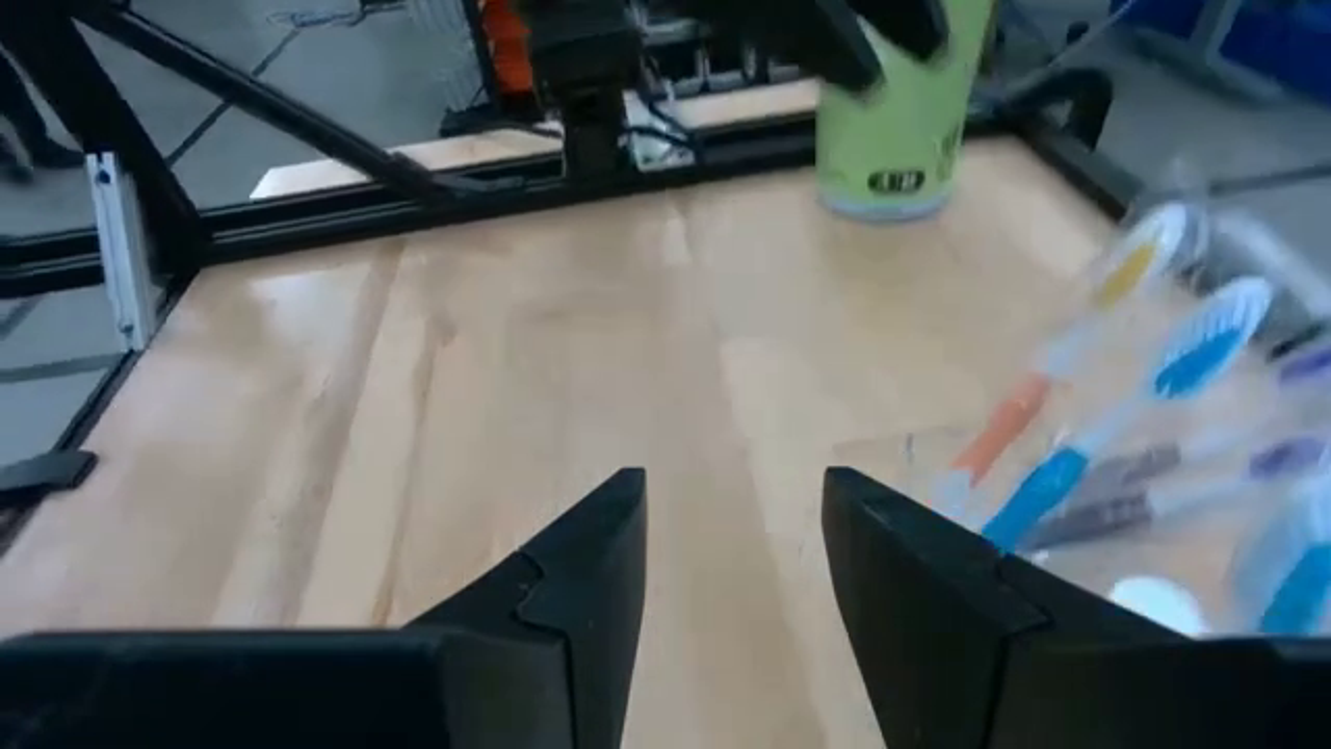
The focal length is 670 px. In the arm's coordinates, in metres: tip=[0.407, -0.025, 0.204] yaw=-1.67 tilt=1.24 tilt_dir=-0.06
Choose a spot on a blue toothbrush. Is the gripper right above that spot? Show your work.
Blue toothbrush: pixel (1209, 342)
Going straight down, the gripper lands: below the picture
Offset right in the picture ~ 0.110 m
Offset up in the picture ~ 0.048 m
Picture right, in the arm's axes = (cos(yaw), sin(yaw)) = (cos(-1.67), sin(-1.67)) = (-0.099, -0.995)
Picture up, in the arm's axes = (-sin(yaw), cos(yaw)) = (0.995, -0.099)
Move = offset right * picture right + offset up * picture up = 0.110 * (-0.099, -0.995) + 0.048 * (0.995, -0.099) = (0.037, -0.114) m
Target = tip + move = (0.407, -0.025) + (0.037, -0.114) = (0.444, -0.139) m
Length of the move = sqrt(0.037**2 + (-0.114)**2) = 0.120 m
Lined up (within 0.02 m)? 0.120 >= 0.02, so no
